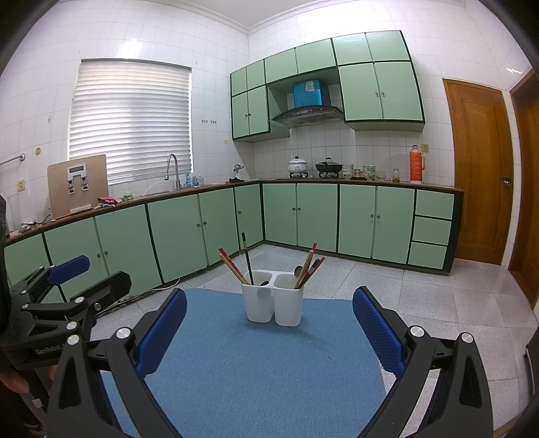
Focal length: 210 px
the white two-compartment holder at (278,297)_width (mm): 144
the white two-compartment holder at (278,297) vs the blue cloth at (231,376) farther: white two-compartment holder
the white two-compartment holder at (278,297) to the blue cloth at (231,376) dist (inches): 8.4
